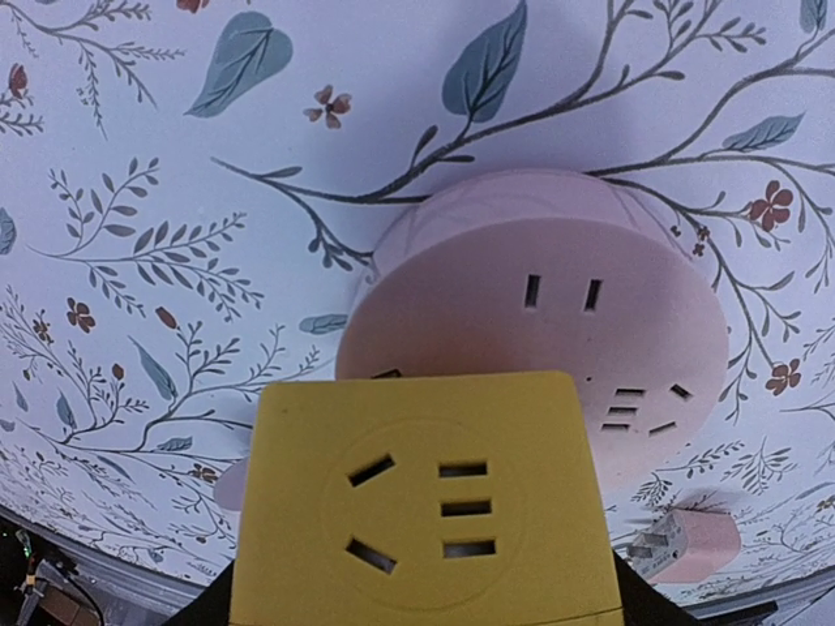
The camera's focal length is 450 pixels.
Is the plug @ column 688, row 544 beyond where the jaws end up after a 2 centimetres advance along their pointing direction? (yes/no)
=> yes
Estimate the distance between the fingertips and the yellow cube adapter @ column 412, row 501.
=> approx. 3.9 centimetres
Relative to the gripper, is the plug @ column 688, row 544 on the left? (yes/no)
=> no
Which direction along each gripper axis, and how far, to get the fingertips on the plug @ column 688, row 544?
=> 12.2 centimetres right, then 7.7 centimetres down, then 3.7 centimetres forward
